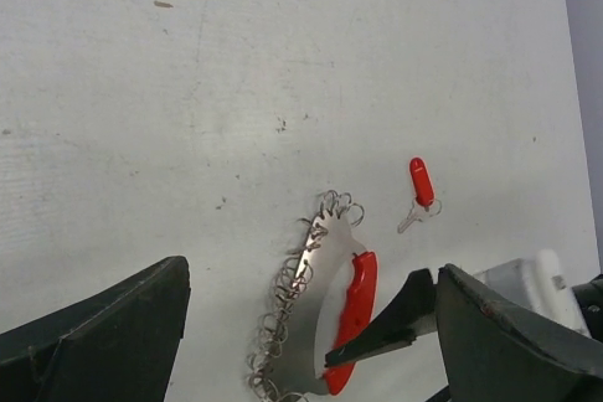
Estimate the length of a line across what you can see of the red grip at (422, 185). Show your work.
Actual size ≈ 4.7 cm
Edge pixels: (416, 158), (427, 206)
Size in pixels = √((427 - 416)² + (206 - 158)²) = 49 px
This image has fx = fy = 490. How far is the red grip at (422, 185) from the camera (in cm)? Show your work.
Depth = focal length · actual size / size in pixels = 490 · 4.7 / 49 = 47.0 cm
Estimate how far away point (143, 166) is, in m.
0.289
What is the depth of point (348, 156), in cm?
40.9
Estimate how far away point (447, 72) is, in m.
0.523
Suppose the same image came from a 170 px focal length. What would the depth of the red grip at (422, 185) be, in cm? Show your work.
Depth = focal length · actual size / size in pixels = 170 · 4.7 / 49 = 16.3 cm
